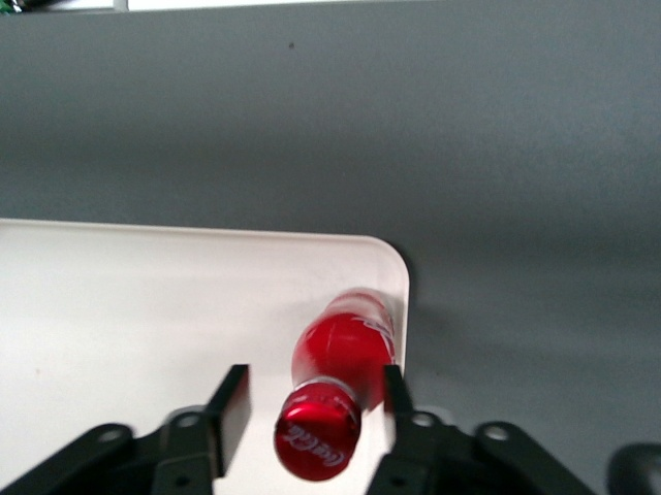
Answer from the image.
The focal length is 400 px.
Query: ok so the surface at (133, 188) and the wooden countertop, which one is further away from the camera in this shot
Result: I can't spot any wooden countertop.
Query: I need to know which of the bottle and the surface at (580, 53) is farther from the camera.
Result: That's the surface at (580, 53).
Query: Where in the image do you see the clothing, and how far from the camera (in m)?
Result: I can't see the clothing here.
